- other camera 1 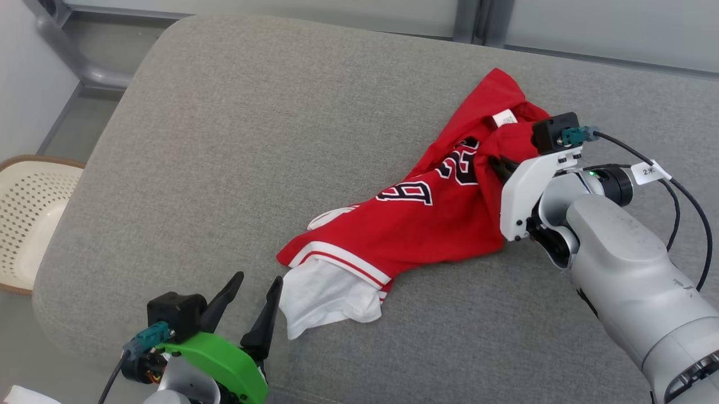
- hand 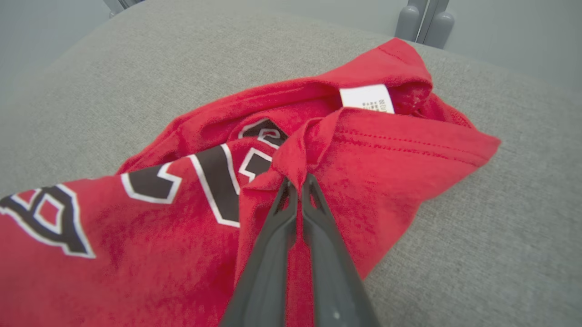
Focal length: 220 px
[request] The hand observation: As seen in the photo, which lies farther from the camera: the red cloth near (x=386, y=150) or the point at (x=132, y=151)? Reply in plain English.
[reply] Of the red cloth near (x=386, y=150) and the point at (x=132, y=151), the one with the larger depth is the point at (x=132, y=151).
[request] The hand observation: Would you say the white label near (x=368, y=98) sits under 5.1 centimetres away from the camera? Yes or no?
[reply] No
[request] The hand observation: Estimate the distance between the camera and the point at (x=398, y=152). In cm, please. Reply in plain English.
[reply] The distance between the lens and the point at (x=398, y=152) is 12 centimetres.
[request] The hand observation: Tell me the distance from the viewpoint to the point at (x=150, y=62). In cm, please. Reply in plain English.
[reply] The point at (x=150, y=62) appears at a camera distance of 26 centimetres.
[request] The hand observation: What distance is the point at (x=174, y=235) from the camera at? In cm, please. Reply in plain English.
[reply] The point at (x=174, y=235) sits 11 centimetres from the camera.
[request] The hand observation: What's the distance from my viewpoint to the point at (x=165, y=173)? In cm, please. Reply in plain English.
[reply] In camera coordinates, the point at (x=165, y=173) has a depth of 10 centimetres.
